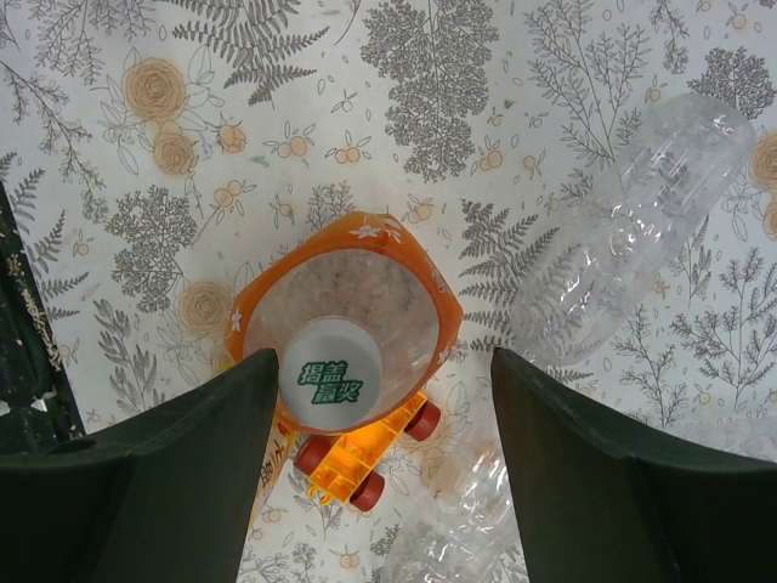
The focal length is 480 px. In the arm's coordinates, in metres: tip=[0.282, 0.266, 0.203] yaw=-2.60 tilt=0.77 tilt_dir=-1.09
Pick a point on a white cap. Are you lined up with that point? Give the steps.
White cap: at (330, 375)
Going straight down, the gripper lands at: (384, 358)
Error right in the picture ≈ -0.016 m
Error up in the picture ≈ -0.002 m
Picture right, in the arm's axes = (cos(yaw), sin(yaw)) = (cos(-2.60), sin(-2.60)) = (-0.857, -0.516)
Picture up, in the arm's axes = (-sin(yaw), cos(yaw)) = (0.516, -0.857)
Move = error right × picture right + error up × picture up = -0.016 × (-0.857, -0.516) + (-0.002) × (0.516, -0.857) = (0.013, 0.010) m
New position = tip + move = (0.282, 0.266) + (0.013, 0.010) = (0.295, 0.276) m
Distance to move = √(0.013² + 0.010²) = 0.016 m
Lined up (within 0.02 m)? 0.016 < 0.02, so yes
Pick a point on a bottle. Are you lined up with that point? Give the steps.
Bottle: at (688, 151)
Going straight down, the gripper lands at: (384, 358)
Error right in the picture ≈ 0.219 m
Error up in the picture ≈ 0.100 m
Picture right, in the arm's axes = (cos(yaw), sin(yaw)) = (cos(-2.60), sin(-2.60)) = (-0.857, -0.516)
Picture up, in the arm's axes = (-sin(yaw), cos(yaw)) = (0.516, -0.857)
Move = error right × picture right + error up × picture up = 0.219 × (-0.857, -0.516) + 0.100 × (0.516, -0.857) = (-0.136, -0.199) m
New position = tip + move = (0.282, 0.266) + (-0.136, -0.199) = (0.146, 0.067) m
Distance to move = √((-0.136)² + (-0.199)²) = 0.241 m
Lined up (within 0.02 m)? 0.241 ≥ 0.02, so no
